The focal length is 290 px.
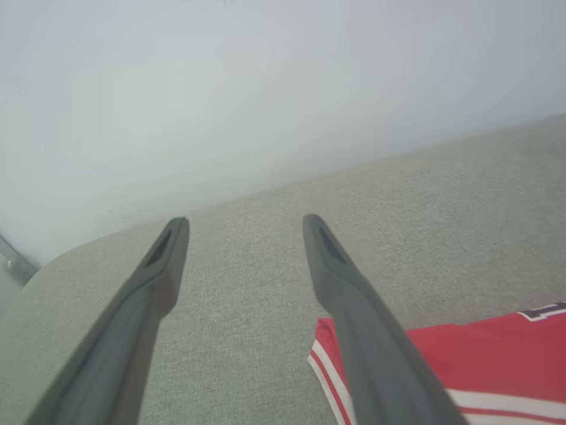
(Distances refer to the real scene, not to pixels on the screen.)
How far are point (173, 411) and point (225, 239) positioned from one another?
0.189m

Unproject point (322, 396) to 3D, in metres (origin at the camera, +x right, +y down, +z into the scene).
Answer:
(0.028, 0.130, 0.207)

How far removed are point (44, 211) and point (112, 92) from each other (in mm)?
331

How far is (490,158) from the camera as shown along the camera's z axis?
0.394 meters

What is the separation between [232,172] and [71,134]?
12.52 inches

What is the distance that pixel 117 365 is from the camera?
6.0 cm

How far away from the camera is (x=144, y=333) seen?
0.231 ft

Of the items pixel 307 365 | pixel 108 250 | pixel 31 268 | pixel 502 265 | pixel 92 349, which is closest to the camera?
pixel 92 349

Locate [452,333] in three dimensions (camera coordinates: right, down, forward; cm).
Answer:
(12.3, 8.7, 21.8)

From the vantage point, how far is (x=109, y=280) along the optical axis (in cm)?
34.6

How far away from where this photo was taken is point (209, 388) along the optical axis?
8.77 inches

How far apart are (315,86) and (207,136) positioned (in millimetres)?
225

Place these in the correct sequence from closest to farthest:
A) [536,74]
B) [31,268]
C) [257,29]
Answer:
1. [257,29]
2. [536,74]
3. [31,268]

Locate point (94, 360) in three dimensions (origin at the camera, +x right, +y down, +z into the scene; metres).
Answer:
(-0.039, 0.031, 0.057)

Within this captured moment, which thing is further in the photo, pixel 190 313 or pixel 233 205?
pixel 233 205

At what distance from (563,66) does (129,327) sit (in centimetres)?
87.4

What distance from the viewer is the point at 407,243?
0.299 meters

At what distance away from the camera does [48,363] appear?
267 millimetres

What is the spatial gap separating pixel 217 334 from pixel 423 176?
0.317 metres

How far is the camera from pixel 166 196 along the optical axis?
24.29 inches

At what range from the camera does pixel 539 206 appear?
30.5 centimetres

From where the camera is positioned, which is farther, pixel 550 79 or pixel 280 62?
pixel 550 79

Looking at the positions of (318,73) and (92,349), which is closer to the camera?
(92,349)
